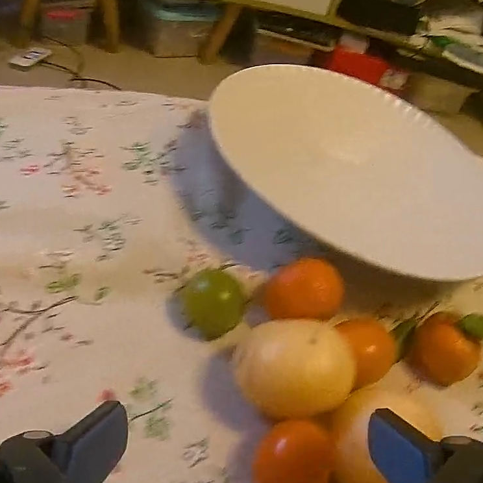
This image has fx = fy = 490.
Would choosing the green fruit located at (213, 298) be an error if the request was for whichever of the green fruit located at (213, 298) and the pale yellow fruit located at (292, 368) is further left in the image?
A) no
B) yes

A

Suppose the pale yellow fruit located at (292, 368) is centered in the frame; which way should the camera turn to center the green fruit located at (213, 298) instead, right or left?
A) left
B) right

A

For the quickest grab of the wide white bowl located at (343, 157), should the gripper parked at the right or left edge of the picture be used?
A) right
B) left

A

